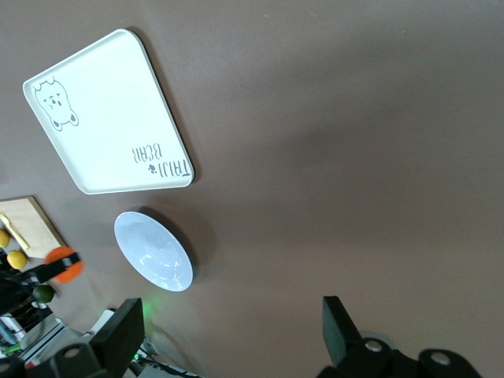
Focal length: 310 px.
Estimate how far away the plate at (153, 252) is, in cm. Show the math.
Real span ≈ 21.7 cm
Opposite edges: (118, 216), (188, 286)
Apparent span = sqrt((188 - 118)^2 + (286 - 216)^2) = 99 px
Distance = focal length * real span / apparent span = 310 * 21.7 / 99 = 67.9 cm
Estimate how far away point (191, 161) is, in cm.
52.7
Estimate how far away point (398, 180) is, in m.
0.376
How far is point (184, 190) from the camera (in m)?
0.572
